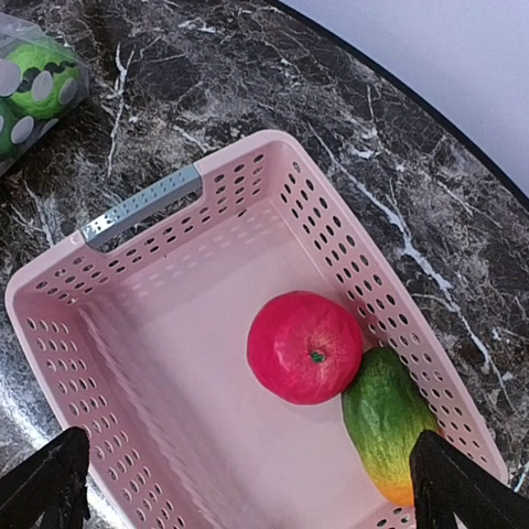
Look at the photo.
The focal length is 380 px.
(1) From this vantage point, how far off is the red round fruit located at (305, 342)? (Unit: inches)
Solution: 8 inches
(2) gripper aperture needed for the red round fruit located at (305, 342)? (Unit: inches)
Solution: 3 inches
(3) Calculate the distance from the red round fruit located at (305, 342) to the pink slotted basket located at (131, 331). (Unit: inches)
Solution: 5 inches
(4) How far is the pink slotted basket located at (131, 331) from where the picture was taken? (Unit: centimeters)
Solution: 27 centimeters
